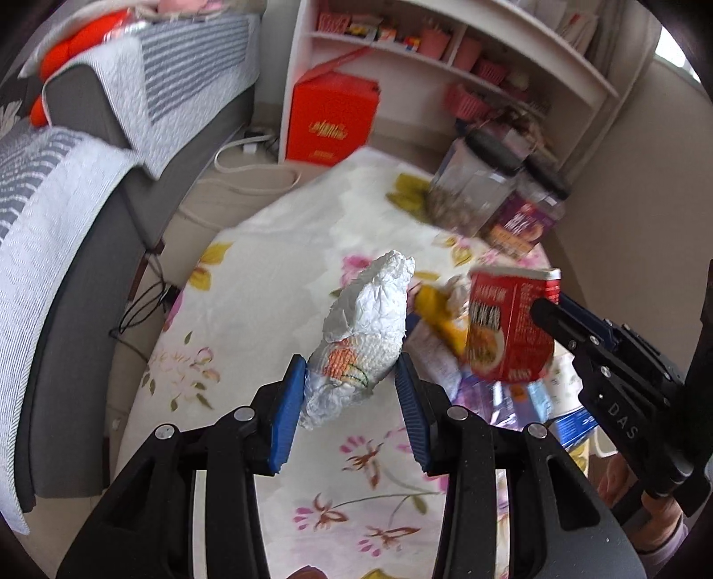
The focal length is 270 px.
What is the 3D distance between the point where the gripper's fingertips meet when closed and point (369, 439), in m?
0.152

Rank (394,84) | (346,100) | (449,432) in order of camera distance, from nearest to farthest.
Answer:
(449,432) → (346,100) → (394,84)

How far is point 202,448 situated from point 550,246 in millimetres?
1249

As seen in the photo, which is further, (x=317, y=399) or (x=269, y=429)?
(x=317, y=399)

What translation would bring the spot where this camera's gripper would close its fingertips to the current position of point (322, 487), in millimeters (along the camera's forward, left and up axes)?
(73, 26, -141)

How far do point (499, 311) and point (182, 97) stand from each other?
708mm

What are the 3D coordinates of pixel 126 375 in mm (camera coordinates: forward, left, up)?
(400, 458, -165)

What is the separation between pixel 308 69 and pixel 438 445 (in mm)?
1041

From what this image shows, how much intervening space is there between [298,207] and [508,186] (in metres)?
0.320

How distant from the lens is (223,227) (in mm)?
660

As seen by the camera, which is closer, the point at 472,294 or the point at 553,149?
the point at 472,294

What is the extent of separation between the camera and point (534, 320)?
0.144 meters

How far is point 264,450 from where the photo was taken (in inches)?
2.58

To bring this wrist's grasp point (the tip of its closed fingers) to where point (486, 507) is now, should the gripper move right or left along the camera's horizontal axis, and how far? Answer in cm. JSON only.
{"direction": "right", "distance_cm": 2.9}

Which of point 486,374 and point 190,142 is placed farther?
point 190,142

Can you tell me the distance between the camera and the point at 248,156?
84.0 cm

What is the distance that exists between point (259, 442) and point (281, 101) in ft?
4.091

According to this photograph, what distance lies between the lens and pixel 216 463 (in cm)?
5.3

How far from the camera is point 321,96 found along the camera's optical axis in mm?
668

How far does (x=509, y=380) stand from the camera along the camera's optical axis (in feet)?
0.562

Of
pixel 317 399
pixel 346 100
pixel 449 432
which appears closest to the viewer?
pixel 449 432

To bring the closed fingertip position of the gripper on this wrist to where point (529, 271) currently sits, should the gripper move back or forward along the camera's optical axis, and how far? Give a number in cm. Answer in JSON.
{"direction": "forward", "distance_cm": 2.0}

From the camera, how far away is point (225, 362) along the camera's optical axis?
24.6 centimetres

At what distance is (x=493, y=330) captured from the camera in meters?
0.176

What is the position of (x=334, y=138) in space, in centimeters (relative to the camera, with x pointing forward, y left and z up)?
(79.8, 5.5, 51.1)

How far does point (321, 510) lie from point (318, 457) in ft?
0.178

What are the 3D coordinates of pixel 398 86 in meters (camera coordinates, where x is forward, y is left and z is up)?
(0.910, -0.202, 0.885)
